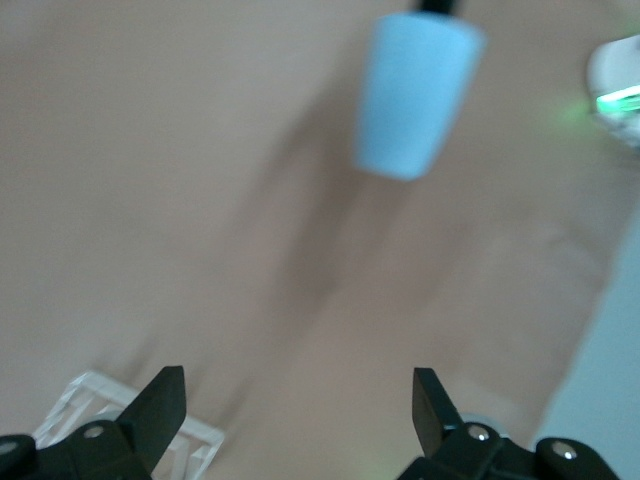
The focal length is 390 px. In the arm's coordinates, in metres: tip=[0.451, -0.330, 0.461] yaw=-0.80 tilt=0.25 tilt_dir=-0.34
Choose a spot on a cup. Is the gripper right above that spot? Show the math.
Cup: at (415, 95)
Spot straight below the gripper: (252, 290)
Offset right in the image ≈ 0.101 m
Offset up in the image ≈ 0.170 m
Image right, in the arm's axes = (cos(yaw), sin(yaw)) = (cos(-0.80), sin(-0.80)) = (0.697, -0.717)
Image up, in the arm's axes = (-sin(yaw), cos(yaw)) = (0.717, 0.697)
Move = offset right · image right + offset up · image up = 0.101 · (0.697, -0.717) + 0.170 · (0.717, 0.697) = (0.192, 0.046) m
Goal = tip + move = (0.451, -0.330) + (0.192, 0.046) = (0.643, -0.284) m
Distance to move = √(0.192² + 0.046²) = 0.197 m
Lined up (within 0.02 m)? 0.197 ≥ 0.02, so no
